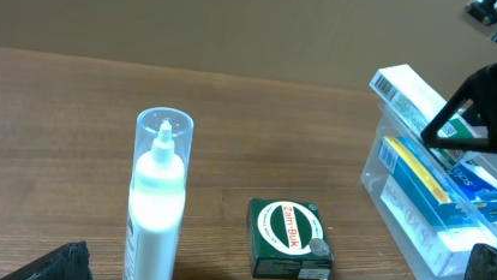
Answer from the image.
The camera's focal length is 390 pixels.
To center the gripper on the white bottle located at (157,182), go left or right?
Left for the white bottle located at (157,182).
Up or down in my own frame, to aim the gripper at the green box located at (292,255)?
Go down.
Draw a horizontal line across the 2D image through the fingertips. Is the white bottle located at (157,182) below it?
No.
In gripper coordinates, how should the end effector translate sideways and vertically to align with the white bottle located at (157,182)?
Move 6.3 cm left and 4.4 cm down.
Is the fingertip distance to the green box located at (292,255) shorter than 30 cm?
Yes.
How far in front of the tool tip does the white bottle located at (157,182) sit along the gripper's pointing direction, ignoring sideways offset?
Something like 9.8 cm.
